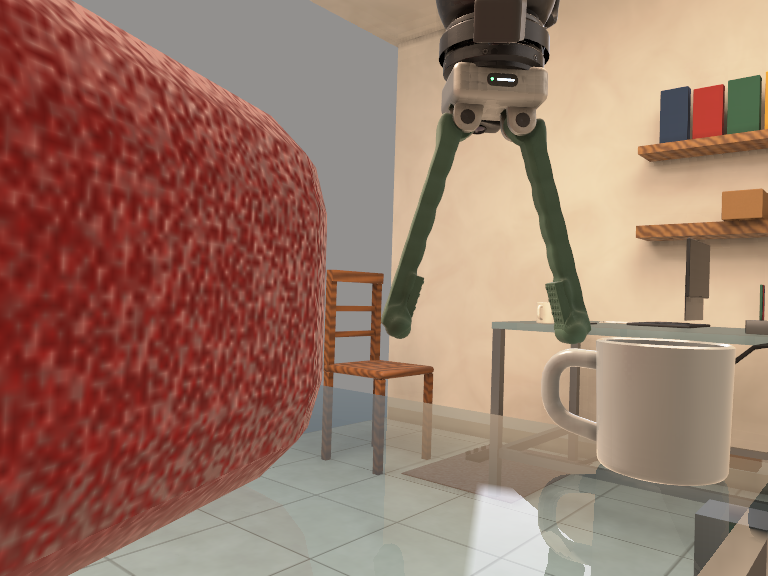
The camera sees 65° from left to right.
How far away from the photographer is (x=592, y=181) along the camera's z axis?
3388 millimetres

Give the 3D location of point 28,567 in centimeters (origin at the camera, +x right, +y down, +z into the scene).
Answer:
(-8.5, 6.7, 14.5)

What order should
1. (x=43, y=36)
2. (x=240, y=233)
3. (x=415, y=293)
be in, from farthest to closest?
(x=415, y=293) > (x=240, y=233) > (x=43, y=36)

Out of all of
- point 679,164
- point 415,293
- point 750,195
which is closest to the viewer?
point 415,293

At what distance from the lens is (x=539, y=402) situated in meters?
3.55

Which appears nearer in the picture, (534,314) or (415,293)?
(415,293)

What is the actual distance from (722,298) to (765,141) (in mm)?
750

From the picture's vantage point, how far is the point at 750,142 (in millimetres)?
2758

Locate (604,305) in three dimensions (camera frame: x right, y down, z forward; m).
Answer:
(1.212, 0.096, 3.322)

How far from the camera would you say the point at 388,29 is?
4122 mm

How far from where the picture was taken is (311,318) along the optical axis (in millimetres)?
268

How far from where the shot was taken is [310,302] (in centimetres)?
26.7

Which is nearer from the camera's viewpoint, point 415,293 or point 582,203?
point 415,293

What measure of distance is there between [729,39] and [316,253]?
3420 millimetres

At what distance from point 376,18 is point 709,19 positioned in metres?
1.97

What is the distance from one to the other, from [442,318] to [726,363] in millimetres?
3719

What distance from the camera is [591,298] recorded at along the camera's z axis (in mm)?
3370

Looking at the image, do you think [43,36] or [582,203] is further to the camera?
[582,203]

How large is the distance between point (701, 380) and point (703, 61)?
130.61 inches

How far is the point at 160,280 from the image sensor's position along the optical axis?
0.17 meters

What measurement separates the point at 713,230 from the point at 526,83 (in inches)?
111.77

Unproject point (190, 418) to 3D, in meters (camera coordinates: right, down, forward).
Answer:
(-0.061, 0.041, 0.189)

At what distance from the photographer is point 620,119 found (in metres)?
3.30
